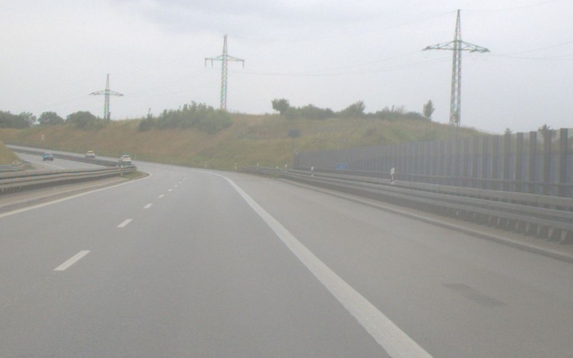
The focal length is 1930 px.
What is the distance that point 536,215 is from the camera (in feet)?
125

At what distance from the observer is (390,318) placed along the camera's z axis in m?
18.8

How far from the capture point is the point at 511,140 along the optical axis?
5160cm

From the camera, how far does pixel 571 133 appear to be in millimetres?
43701

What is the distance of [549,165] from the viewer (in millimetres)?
45583

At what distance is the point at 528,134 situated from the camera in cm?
4964

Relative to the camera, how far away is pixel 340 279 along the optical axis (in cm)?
2477
